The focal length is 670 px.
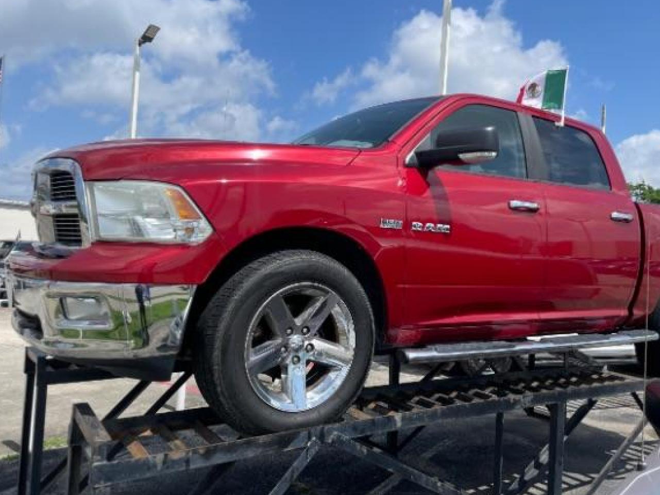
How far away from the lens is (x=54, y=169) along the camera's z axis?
300 cm

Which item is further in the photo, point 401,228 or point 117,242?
point 401,228

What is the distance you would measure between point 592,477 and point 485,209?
3.11 metres

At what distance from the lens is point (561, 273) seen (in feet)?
13.4

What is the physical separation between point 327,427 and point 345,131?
6.04ft

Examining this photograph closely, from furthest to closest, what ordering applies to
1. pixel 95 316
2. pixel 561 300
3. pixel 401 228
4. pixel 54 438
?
1. pixel 54 438
2. pixel 561 300
3. pixel 401 228
4. pixel 95 316

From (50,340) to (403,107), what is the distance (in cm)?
235

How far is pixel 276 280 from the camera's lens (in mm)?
2848

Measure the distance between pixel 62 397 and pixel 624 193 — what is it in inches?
229

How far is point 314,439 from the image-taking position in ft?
9.83

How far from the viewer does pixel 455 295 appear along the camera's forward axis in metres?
3.58

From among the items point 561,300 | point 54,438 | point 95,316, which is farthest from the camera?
point 54,438

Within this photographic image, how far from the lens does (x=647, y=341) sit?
15.3ft

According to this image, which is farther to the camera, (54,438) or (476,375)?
(54,438)

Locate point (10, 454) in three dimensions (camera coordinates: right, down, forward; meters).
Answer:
(-2.51, 1.62, 5.30)

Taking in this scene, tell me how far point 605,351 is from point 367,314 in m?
4.58

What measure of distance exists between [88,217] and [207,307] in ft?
2.00

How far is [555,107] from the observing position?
204 inches

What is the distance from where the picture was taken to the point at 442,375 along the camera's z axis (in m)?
7.12

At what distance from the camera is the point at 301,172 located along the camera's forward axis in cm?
304

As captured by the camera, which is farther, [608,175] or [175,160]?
[608,175]

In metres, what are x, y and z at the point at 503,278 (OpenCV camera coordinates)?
(0.98, 0.18, 3.75)

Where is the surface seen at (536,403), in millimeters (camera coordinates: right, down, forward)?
(1256, 948, 4034)
